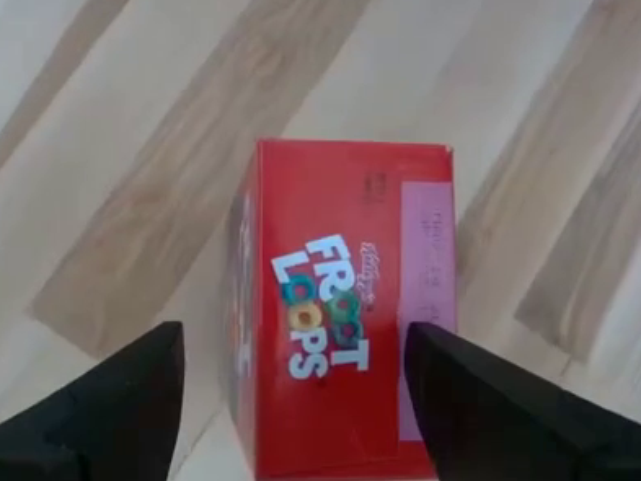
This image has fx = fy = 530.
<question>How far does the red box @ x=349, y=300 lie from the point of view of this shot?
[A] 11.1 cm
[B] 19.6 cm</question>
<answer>A</answer>
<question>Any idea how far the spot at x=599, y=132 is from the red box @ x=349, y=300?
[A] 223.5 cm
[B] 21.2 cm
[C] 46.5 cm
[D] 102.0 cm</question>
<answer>B</answer>
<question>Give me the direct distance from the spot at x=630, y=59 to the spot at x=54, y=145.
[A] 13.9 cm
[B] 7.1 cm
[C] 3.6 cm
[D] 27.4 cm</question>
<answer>D</answer>
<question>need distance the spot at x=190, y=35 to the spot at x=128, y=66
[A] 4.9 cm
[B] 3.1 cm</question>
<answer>B</answer>
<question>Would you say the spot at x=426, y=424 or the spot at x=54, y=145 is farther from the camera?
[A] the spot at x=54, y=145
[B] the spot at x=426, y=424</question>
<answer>A</answer>
